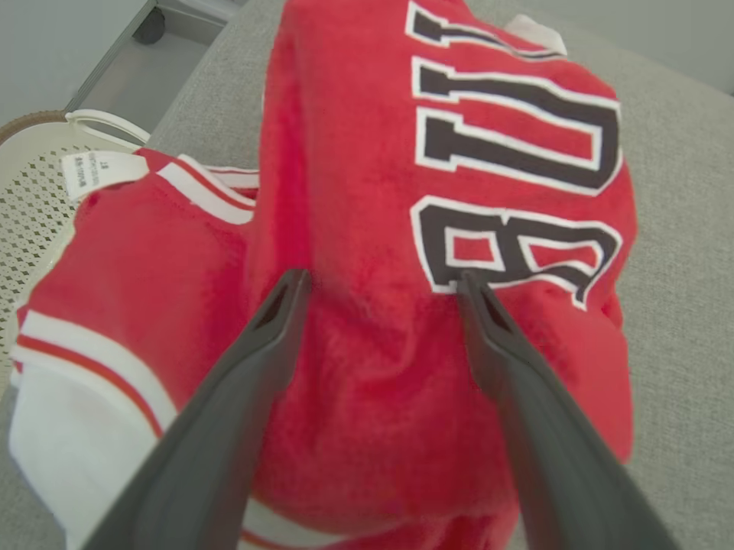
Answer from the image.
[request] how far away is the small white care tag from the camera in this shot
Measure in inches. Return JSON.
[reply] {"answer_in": 6.2}
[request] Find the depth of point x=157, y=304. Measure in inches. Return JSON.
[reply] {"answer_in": 4.7}
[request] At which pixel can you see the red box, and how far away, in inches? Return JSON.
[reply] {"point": null, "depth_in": null}
